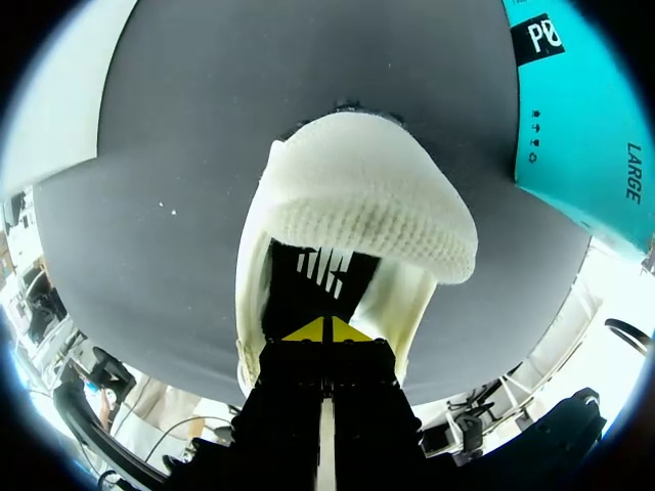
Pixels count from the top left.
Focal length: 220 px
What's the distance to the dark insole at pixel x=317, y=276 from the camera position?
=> The range from the camera to the dark insole at pixel x=317, y=276 is 125 millimetres.
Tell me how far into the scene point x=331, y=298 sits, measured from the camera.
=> Along the camera's viewing axis, point x=331, y=298 is 130 millimetres out.
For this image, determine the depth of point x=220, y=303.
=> Relative to the camera, point x=220, y=303 sits at a depth of 174 millimetres.
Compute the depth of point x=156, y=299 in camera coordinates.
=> From the viewpoint of this photo, point x=156, y=299 is 172 millimetres away.
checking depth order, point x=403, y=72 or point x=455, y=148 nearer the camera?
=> Of point x=403, y=72 and point x=455, y=148, the shallower in depth is point x=403, y=72.
